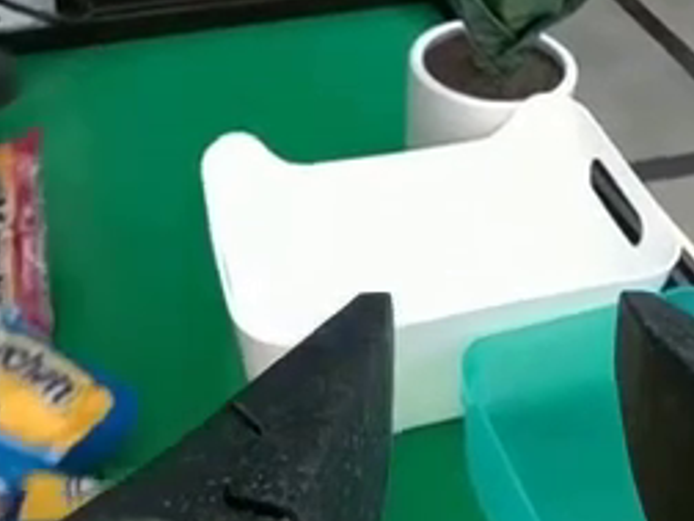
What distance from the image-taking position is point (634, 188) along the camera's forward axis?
419mm

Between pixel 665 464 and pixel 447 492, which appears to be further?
pixel 447 492

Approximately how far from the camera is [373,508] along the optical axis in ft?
0.302

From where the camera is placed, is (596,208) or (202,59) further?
(202,59)

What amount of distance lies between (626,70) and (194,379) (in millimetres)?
2138

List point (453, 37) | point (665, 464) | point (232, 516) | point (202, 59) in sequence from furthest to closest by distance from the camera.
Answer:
point (202, 59) > point (453, 37) > point (665, 464) > point (232, 516)

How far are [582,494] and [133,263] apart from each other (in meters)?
0.256

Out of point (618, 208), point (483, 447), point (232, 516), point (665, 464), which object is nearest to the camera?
point (232, 516)

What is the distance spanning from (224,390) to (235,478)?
14.43 inches

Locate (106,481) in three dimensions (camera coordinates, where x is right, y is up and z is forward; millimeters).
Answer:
(-98, -91, 392)

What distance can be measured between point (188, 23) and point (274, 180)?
0.281m

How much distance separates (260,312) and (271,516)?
308mm

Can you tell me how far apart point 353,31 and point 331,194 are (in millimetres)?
259

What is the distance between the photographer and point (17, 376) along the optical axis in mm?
380

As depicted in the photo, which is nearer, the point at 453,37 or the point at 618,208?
the point at 618,208

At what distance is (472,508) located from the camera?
15.05 inches

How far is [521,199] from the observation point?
459mm

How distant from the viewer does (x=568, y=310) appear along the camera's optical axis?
367 millimetres

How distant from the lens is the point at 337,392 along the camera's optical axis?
0.080 meters

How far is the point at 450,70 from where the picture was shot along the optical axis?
504 mm

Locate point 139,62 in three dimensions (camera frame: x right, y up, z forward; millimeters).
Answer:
(-143, 139, 637)

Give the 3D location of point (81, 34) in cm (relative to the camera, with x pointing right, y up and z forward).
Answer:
(-18.7, 16.1, 65.1)

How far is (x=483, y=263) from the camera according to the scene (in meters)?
0.465
